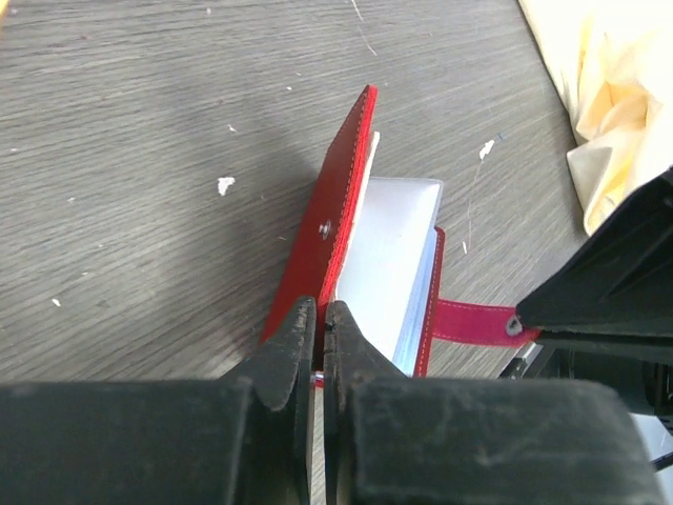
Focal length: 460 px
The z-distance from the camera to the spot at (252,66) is 220 millimetres.
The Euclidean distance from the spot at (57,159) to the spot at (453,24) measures 303 millimetres.
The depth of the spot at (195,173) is 193 millimetres.
